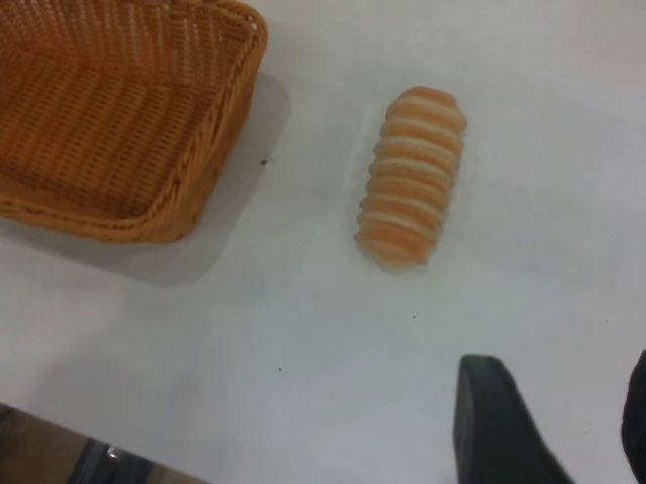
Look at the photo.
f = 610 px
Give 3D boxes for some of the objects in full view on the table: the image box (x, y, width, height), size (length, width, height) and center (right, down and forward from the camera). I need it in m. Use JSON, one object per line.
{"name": "bread roll", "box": [355, 87, 111, 181], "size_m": [0.142, 0.060, 0.042], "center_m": [0.068, -0.047, 0.465]}

